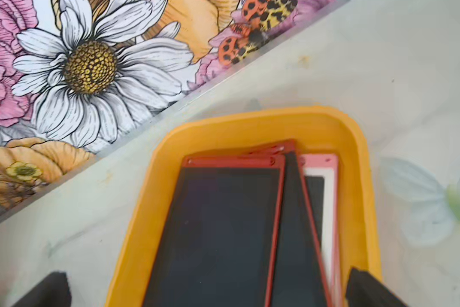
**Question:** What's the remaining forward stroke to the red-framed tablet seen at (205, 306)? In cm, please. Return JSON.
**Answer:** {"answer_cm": 12.0}

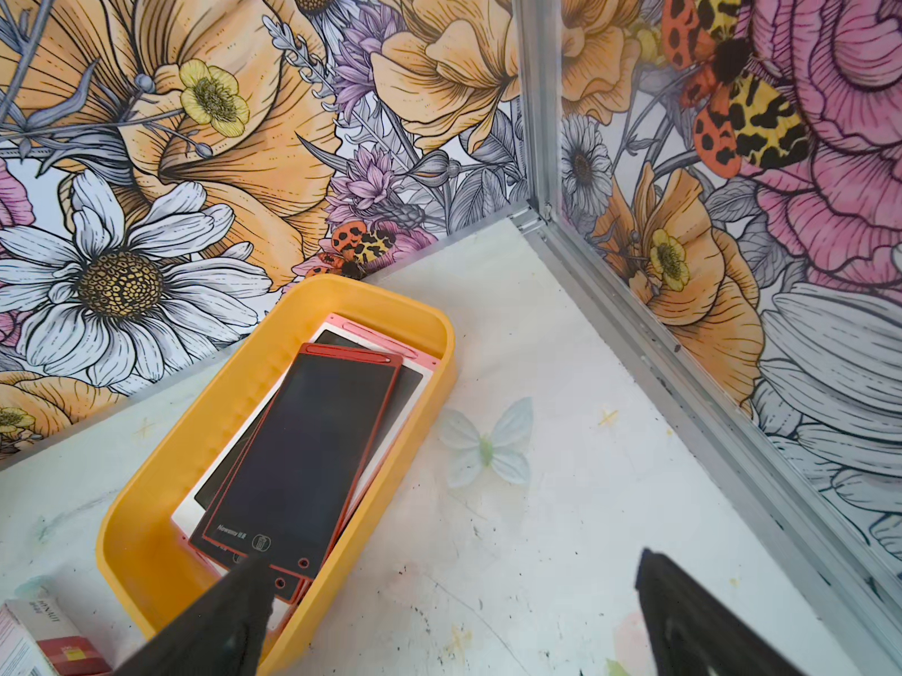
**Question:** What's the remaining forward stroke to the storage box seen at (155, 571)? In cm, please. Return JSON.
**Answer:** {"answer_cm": 17.9}

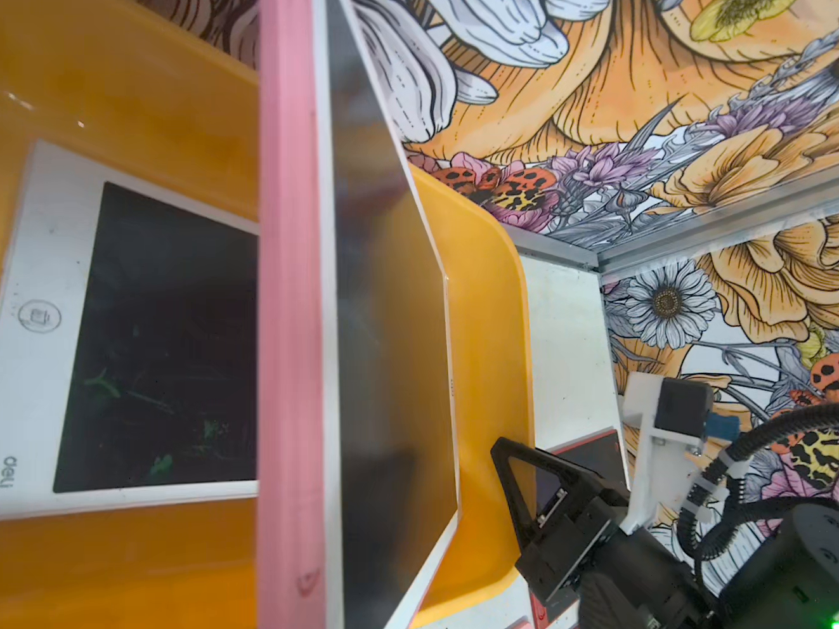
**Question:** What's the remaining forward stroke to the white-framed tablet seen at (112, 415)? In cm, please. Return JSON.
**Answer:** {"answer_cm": 10.4}

